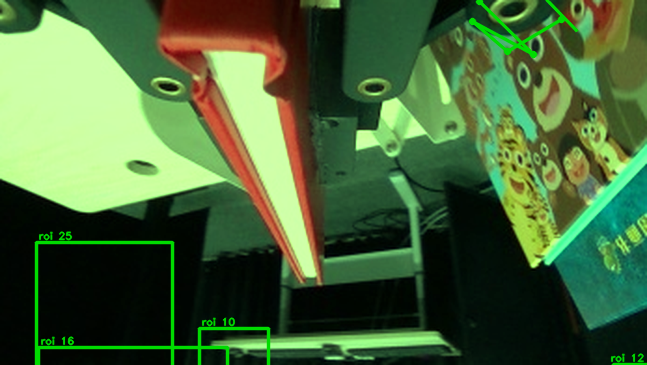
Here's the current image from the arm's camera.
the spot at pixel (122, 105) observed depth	51 cm
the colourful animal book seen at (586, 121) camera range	15 cm
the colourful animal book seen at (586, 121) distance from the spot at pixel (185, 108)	25 cm
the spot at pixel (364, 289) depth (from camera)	233 cm
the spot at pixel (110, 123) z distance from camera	54 cm
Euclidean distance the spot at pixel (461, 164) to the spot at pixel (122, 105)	162 cm
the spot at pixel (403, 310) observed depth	217 cm
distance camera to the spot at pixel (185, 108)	30 cm
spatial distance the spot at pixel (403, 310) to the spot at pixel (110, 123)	193 cm
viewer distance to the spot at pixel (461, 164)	186 cm
